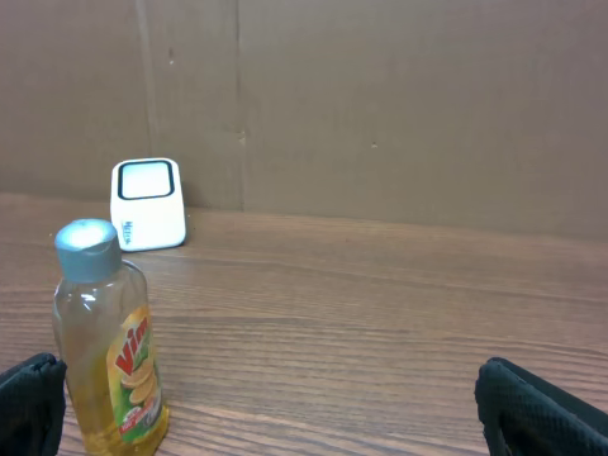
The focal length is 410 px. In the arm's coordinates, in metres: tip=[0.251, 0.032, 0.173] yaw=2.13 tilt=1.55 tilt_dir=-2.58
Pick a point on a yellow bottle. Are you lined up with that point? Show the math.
Yellow bottle: at (103, 329)
Spot straight below the gripper: below the picture
Error right in the picture ~ -0.098 m
Error up in the picture ~ 0.106 m
Picture right, in the arm's axes = (cos(yaw), sin(yaw)) = (cos(2.13), sin(2.13)) = (-0.531, 0.848)
Picture up, in the arm's axes = (-sin(yaw), cos(yaw)) = (-0.848, -0.531)
Move = error right * picture right + error up * picture up = -0.098 * (-0.531, 0.848) + 0.106 * (-0.848, -0.531) = (-0.038, -0.139) m
Target = tip + move = (0.251, 0.032) + (-0.038, -0.139) = (0.213, -0.107) m
Length of the move = sqrt((-0.038)**2 + (-0.139)**2) = 0.144 m
Lined up (within 0.02 m)? 0.144 >= 0.02, so no
